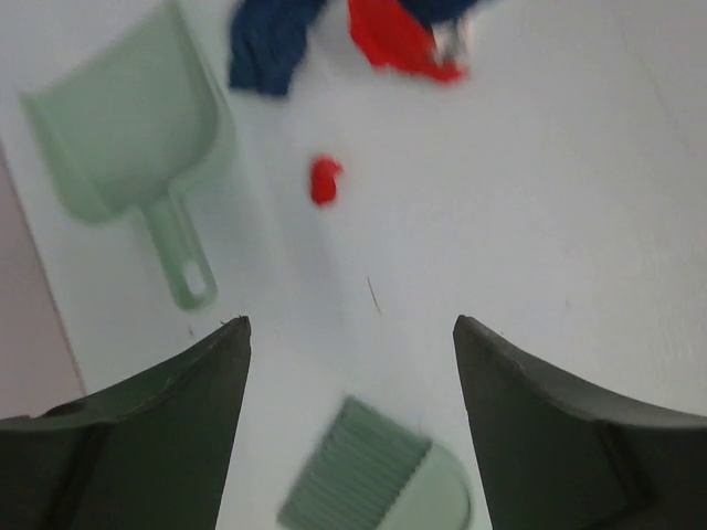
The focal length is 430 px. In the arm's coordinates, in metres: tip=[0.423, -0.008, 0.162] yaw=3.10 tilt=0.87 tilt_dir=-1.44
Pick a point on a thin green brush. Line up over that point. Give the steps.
Thin green brush: pixel (373, 475)
Going straight down, the gripper lands at: (397, 289)
Error right in the picture ≈ -0.017 m
Error up in the picture ≈ -0.133 m
Picture right, in the arm's axes = (cos(yaw), sin(yaw)) = (cos(3.10), sin(3.10)) = (-0.999, 0.042)
Picture up, in the arm's axes = (-sin(yaw), cos(yaw)) = (-0.042, -0.999)
Move = error right * picture right + error up * picture up = -0.017 * (-0.999, 0.042) + (-0.133) * (-0.042, -0.999) = (0.023, 0.132) m
Target = tip + move = (0.423, -0.008) + (0.023, 0.132) = (0.446, 0.124) m
Length of the move = sqrt(0.023^2 + 0.132^2) = 0.134 m
Already lined up (within 0.02 m)? 0.134 >= 0.02, so no
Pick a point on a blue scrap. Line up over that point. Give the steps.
Blue scrap: pixel (268, 28)
Going straight down, the gripper lands at: (397, 289)
Error right in the picture ≈ -0.076 m
Error up in the picture ≈ 0.165 m
Picture right, in the arm's axes = (cos(yaw), sin(yaw)) = (cos(3.10), sin(3.10)) = (-0.999, 0.042)
Picture up, in the arm's axes = (-sin(yaw), cos(yaw)) = (-0.042, -0.999)
Move = error right * picture right + error up * picture up = -0.076 * (-0.999, 0.042) + 0.165 * (-0.042, -0.999) = (0.069, -0.168) m
Target = tip + move = (0.423, -0.008) + (0.069, -0.168) = (0.492, -0.176) m
Length of the move = sqrt(0.069^2 + (-0.168)^2) = 0.182 m
Already lined up (within 0.02 m)? 0.182 >= 0.02, so no
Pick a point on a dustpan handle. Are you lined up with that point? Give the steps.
Dustpan handle: pixel (185, 265)
Going straight down, the gripper lands at: (397, 289)
Error right in the picture ≈ -0.141 m
Error up in the picture ≈ 0.016 m
Picture right, in the arm's axes = (cos(yaw), sin(yaw)) = (cos(3.10), sin(3.10)) = (-0.999, 0.042)
Picture up, in the arm's axes = (-sin(yaw), cos(yaw)) = (-0.042, -0.999)
Move = error right * picture right + error up * picture up = -0.141 * (-0.999, 0.042) + 0.016 * (-0.042, -0.999) = (0.140, -0.022) m
Target = tip + move = (0.423, -0.008) + (0.140, -0.022) = (0.563, -0.030) m
Length of the move = sqrt(0.140^2 + (-0.022)^2) = 0.142 m
Lined up (within 0.02 m)? 0.142 >= 0.02, so no
